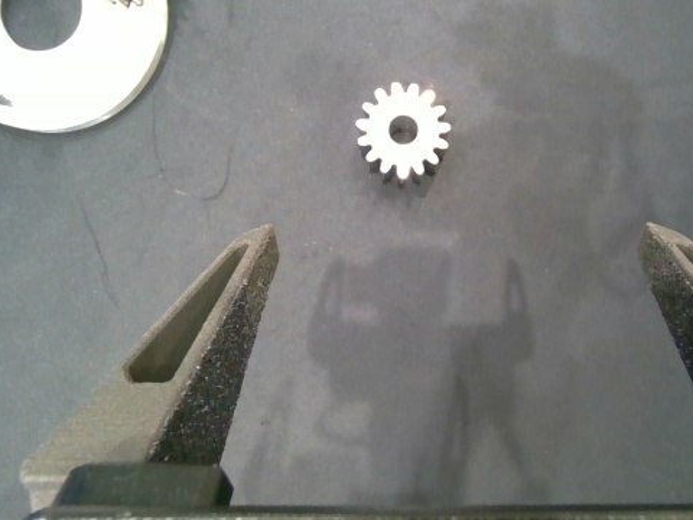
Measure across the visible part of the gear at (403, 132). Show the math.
True size ~ 4.7 cm
Edge pixels: (389, 93), (419, 175)
Size in pixels = sqrt((419 - 389)**2 + (175 - 93)**2) = 87 px
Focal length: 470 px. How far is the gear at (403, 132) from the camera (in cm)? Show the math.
Distance = focal length * true size / size in pixels = 470 * 4.7 / 87 = 25.4 cm
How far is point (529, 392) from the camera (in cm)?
28.3
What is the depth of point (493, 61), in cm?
28.0
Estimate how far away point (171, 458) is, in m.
0.071
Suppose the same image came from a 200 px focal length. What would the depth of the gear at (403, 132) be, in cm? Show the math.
Distance = focal length * true size / size in pixels = 200 * 4.7 / 87 = 10.8 cm
